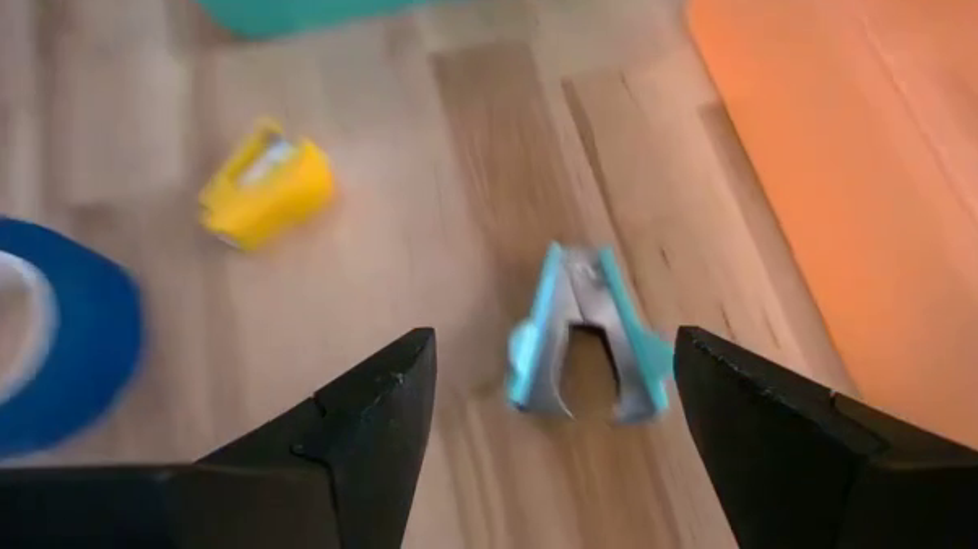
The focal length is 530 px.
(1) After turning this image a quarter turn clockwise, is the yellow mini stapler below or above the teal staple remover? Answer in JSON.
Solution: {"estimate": "above"}
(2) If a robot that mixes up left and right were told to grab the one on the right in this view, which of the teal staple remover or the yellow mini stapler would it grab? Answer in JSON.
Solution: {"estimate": "the yellow mini stapler"}
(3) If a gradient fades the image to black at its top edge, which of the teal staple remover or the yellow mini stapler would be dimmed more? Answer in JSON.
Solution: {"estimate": "the yellow mini stapler"}
